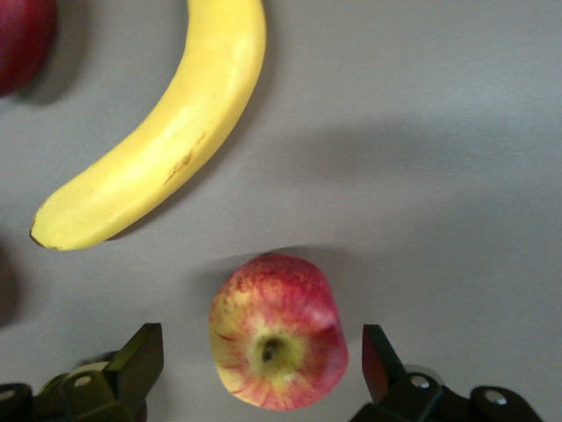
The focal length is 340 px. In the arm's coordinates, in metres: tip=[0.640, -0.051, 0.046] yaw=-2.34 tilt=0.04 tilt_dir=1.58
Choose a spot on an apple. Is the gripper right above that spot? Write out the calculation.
Apple: pixel (277, 331)
Spot straight below the gripper: (262, 343)
Gap right in the picture ≈ 0.009 m
Gap up in the picture ≈ 0.011 m
Picture right, in the arm's axes = (cos(yaw), sin(yaw)) = (cos(-2.34), sin(-2.34)) = (-0.696, -0.718)
Picture up, in the arm's axes = (-sin(yaw), cos(yaw)) = (0.718, -0.696)
Move = gap right × picture right + gap up × picture up = 0.009 × (-0.696, -0.718) + 0.011 × (0.718, -0.696) = (0.002, -0.014) m
Target = tip + move = (0.640, -0.051) + (0.002, -0.014) = (0.642, -0.065) m
Length of the move = √(0.002² + (-0.014)²) = 0.014 m
Lined up (within 0.02 m)? 0.014 < 0.02, so yes
